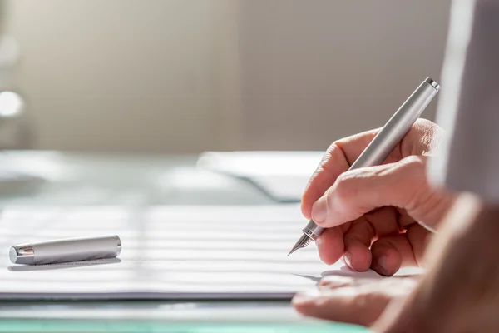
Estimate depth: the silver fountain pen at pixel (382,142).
The scene depth at the silver fountain pen at pixel (382,142) is 64.5cm.
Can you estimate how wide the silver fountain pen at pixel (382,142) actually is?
Side to side, the width of the silver fountain pen at pixel (382,142) is about 1.2cm.
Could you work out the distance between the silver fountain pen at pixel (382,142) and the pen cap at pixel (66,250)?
Measured in 3D, the distance from the silver fountain pen at pixel (382,142) to the pen cap at pixel (66,250) is 18.5cm.
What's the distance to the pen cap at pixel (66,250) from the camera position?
The picture puts the pen cap at pixel (66,250) at a depth of 60.3cm.
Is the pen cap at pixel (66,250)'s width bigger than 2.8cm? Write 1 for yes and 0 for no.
0
